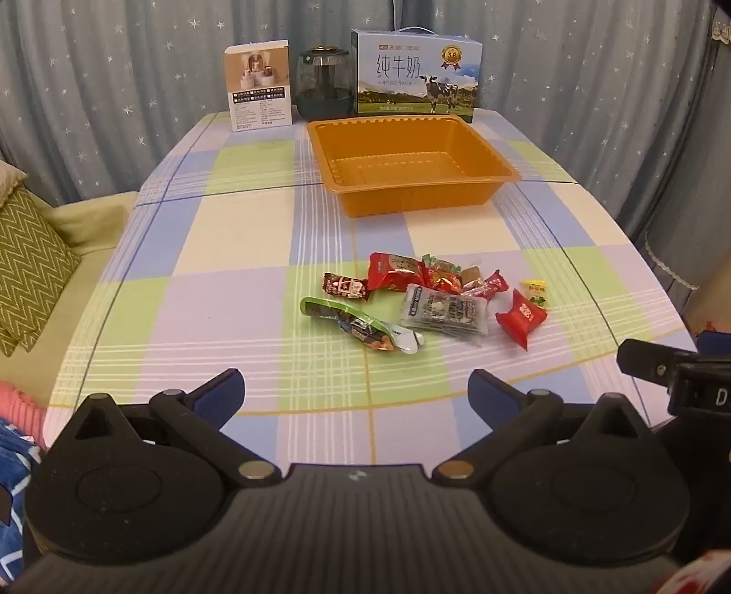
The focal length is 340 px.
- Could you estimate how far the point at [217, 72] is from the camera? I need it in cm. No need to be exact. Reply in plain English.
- Maybe 72 cm.
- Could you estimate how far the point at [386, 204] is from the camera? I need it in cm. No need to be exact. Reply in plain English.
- Maybe 42 cm.
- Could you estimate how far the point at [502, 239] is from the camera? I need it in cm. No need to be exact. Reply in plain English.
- Maybe 42 cm.
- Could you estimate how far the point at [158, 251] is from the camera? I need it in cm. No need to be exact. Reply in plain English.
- Maybe 40 cm.
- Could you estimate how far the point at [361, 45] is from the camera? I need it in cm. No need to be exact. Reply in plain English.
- Maybe 55 cm.
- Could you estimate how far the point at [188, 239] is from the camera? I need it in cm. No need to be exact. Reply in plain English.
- Maybe 41 cm.
